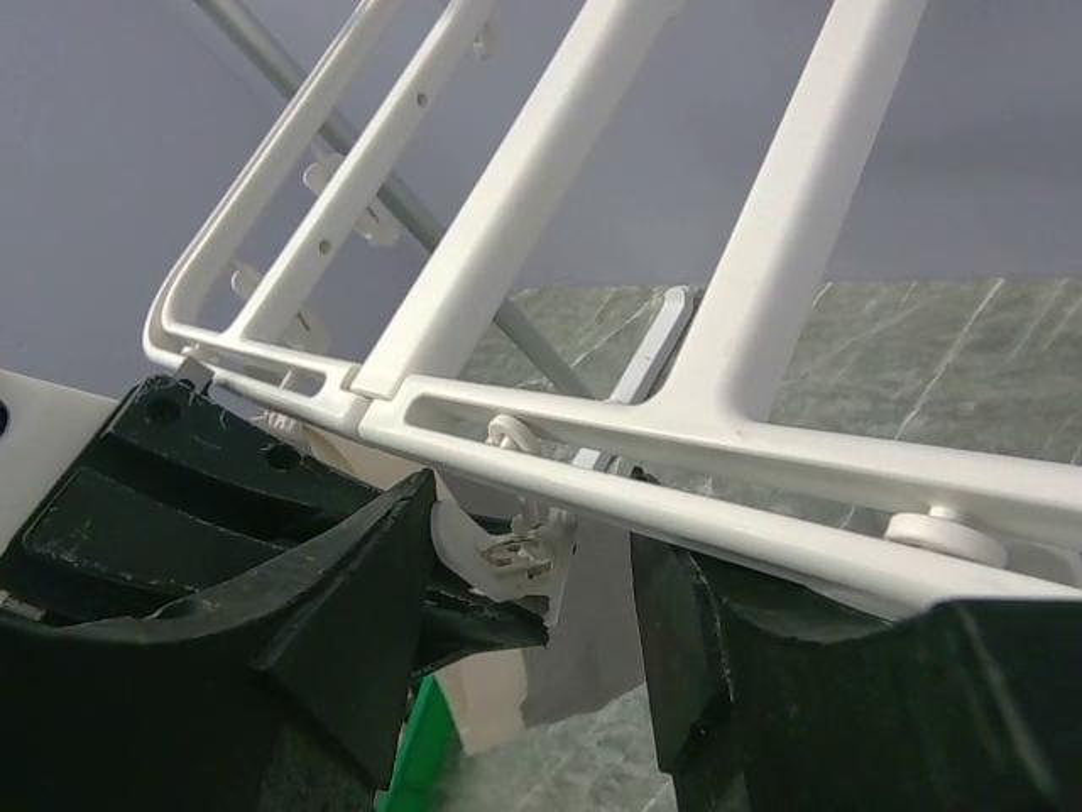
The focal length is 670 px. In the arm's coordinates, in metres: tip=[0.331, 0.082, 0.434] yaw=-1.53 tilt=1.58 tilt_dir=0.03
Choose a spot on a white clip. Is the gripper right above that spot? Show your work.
White clip: at (516, 565)
Where the gripper would land: (529, 485)
Offset right in the image ≈ -0.013 m
Offset up in the image ≈ -0.009 m
Image right, in the arm's axes = (cos(yaw), sin(yaw)) = (cos(-1.53), sin(-1.53)) = (0.041, -0.999)
Image up, in the arm's axes = (-sin(yaw), cos(yaw)) = (0.999, 0.041)
Move = offset right * image right + offset up * image up = -0.013 * (0.041, -0.999) + (-0.009) * (0.999, 0.041) = (-0.010, 0.013) m
Target = tip + move = (0.331, 0.082) + (-0.010, 0.013) = (0.321, 0.095) m
Distance to move = sqrt((-0.010)^2 + 0.013^2) = 0.016 m
Lined up (within 0.02 m)? 0.016 < 0.02, so yes
